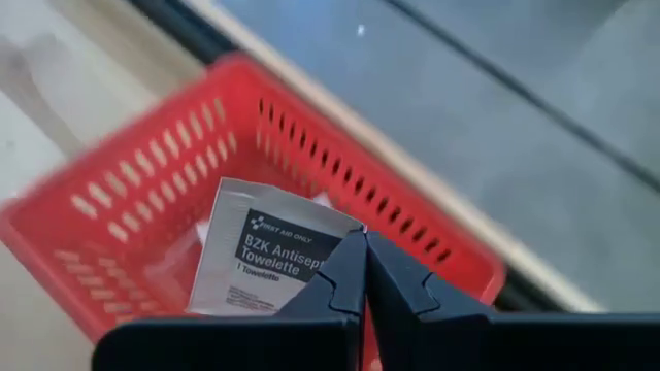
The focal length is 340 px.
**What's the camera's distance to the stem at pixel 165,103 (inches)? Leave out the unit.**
not visible

**How far off is the red bin at pixel 155,196 from whoever took this picture (inches)? Leave out the unit.**
6.2

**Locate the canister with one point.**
can't see any canister

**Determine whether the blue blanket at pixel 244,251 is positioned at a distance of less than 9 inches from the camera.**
not in view

